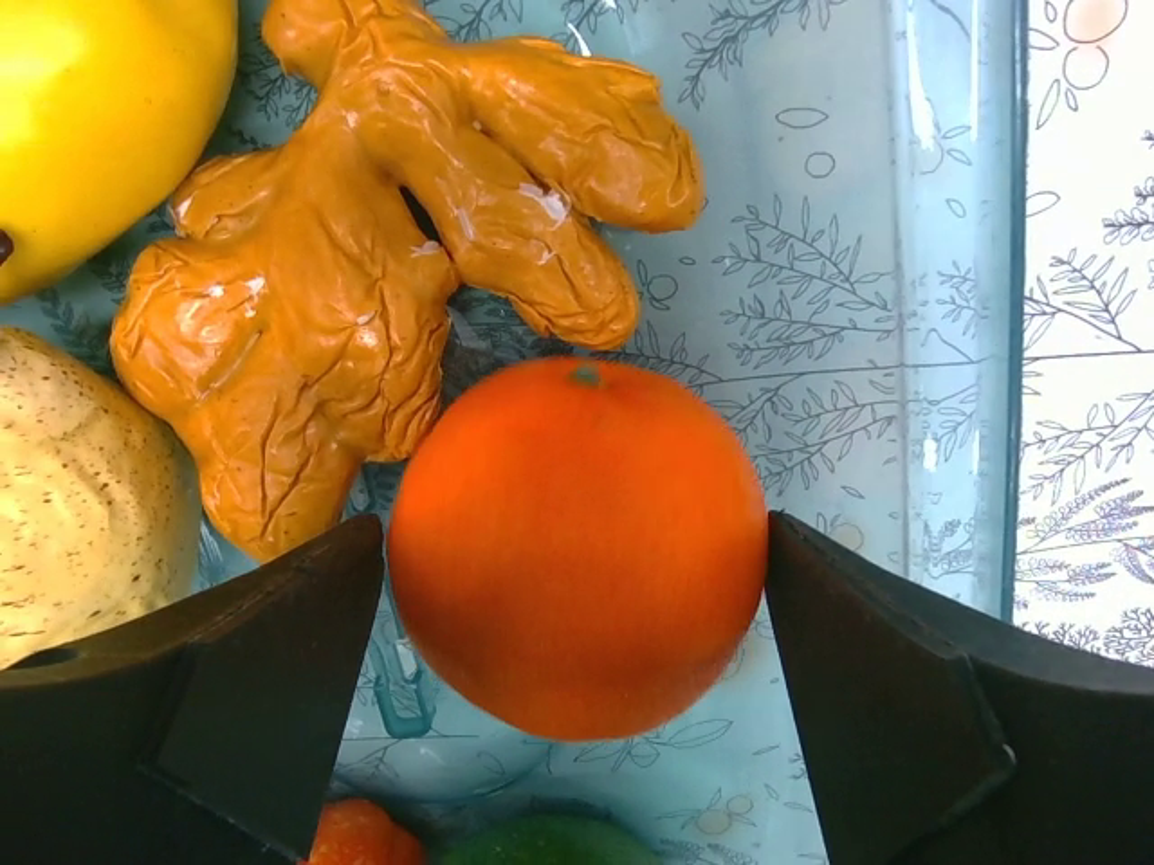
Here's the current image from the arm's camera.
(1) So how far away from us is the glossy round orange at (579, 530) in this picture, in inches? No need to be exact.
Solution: Roughly 4 inches.
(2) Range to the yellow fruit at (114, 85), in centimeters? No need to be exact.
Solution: I'd say 12 centimeters.
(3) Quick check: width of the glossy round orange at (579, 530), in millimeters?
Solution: roughly 67 millimeters
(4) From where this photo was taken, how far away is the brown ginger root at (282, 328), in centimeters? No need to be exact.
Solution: 14 centimeters or so.
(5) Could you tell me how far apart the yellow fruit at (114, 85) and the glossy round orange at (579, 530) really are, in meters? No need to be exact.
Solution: I get 0.11 meters.
